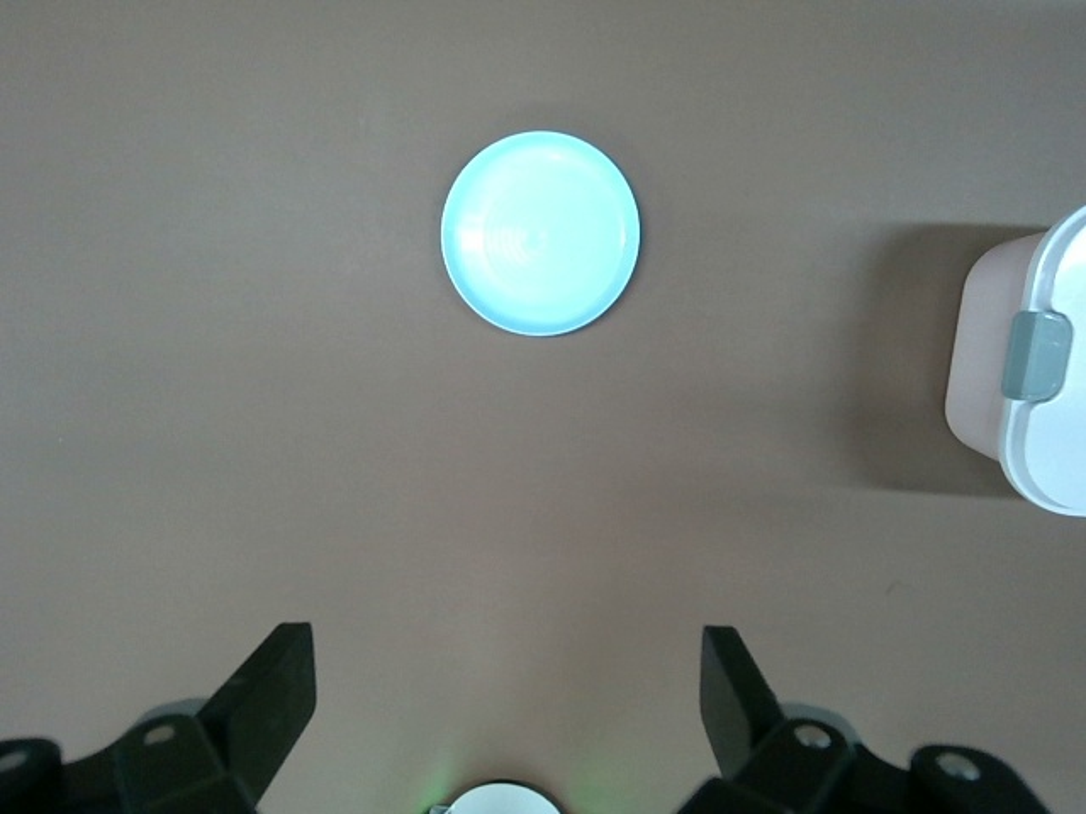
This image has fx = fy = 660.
Input: How wide does the blue plate at [540, 234] measure?
Output: Roughly 18.8 cm.
Input: Between the white box at [1039, 407] and the blue plate at [540, 234], what's the distance?
Output: ~42.9 cm
Input: Between the blue plate at [540, 234] and the white box at [1039, 407], which is at greater depth?
Output: The blue plate, by depth.
